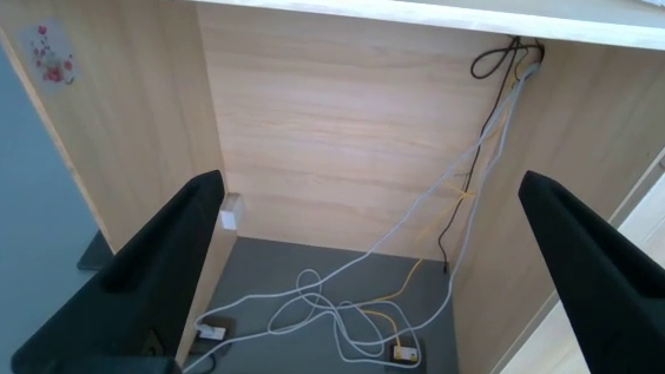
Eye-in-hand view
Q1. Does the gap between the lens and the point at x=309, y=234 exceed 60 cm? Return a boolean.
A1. true

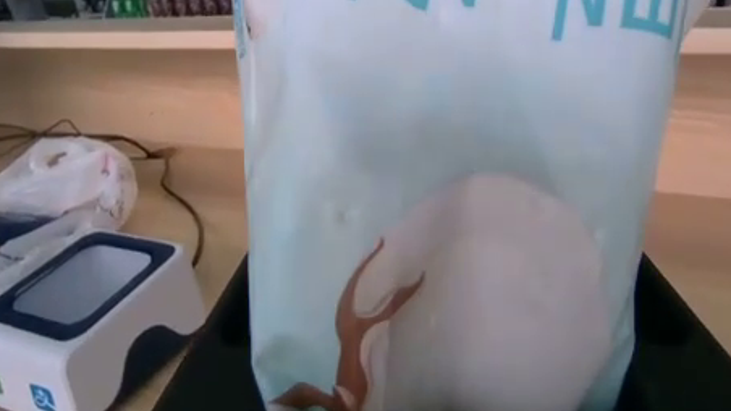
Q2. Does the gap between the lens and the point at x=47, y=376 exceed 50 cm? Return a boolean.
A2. false

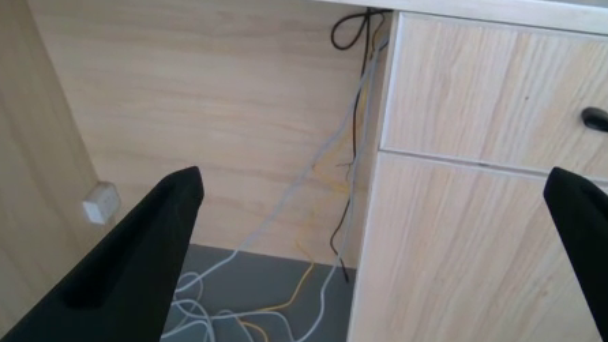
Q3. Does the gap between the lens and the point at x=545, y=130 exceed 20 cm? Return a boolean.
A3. true

